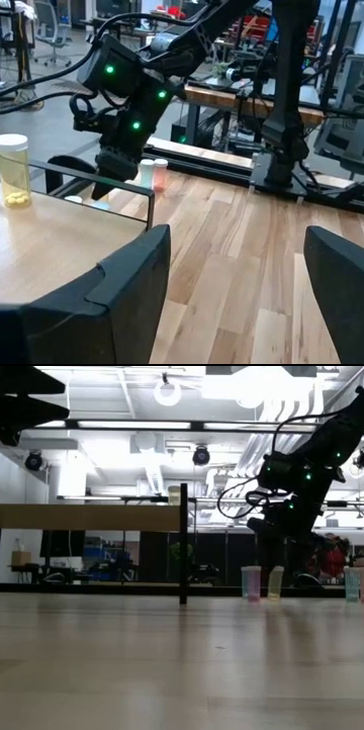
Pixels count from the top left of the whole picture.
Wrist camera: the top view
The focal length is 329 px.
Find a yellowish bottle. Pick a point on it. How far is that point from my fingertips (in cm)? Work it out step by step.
Where the fingertips would meet: at (244, 241), depth: about 11.0 cm
Yellowish bottle: at (13, 169), depth: about 28.1 cm
Forward = object depth - fingertip depth = 28.1 - 11.0 = 17.1 cm
Right of the fingertips: about -18.4 cm
Down from the fingertips: about -3.2 cm
Straight-line distance = sqrt(forward^2 + right^2 + down^2) = sqrt(17.1^2 + (-18.4)^2 + (-3.2)^2) = 25.3 cm
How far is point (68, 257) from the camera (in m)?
0.252
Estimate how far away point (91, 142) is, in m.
3.032
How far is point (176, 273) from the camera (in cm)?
46.2
